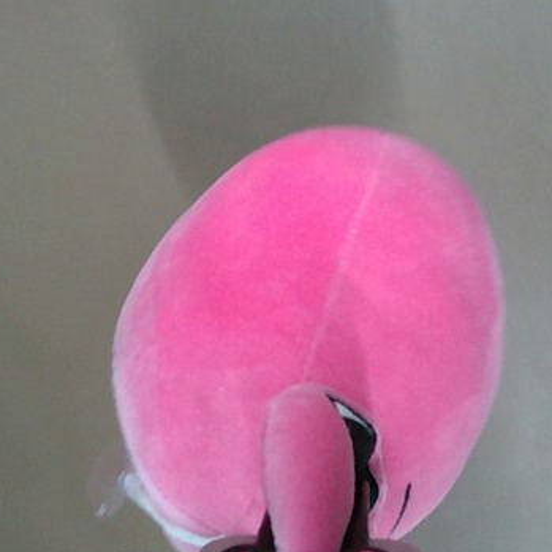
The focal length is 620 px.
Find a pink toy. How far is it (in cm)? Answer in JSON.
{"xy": [331, 272], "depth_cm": 17.9}
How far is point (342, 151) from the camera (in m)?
0.20
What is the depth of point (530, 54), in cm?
38.4
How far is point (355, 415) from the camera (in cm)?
16.7
